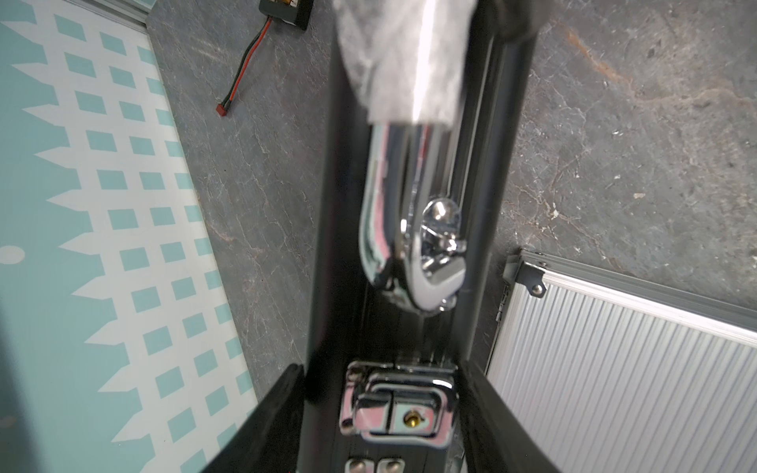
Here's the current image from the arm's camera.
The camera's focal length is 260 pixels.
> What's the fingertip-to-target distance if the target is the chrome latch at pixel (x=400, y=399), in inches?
roughly 0.6 inches
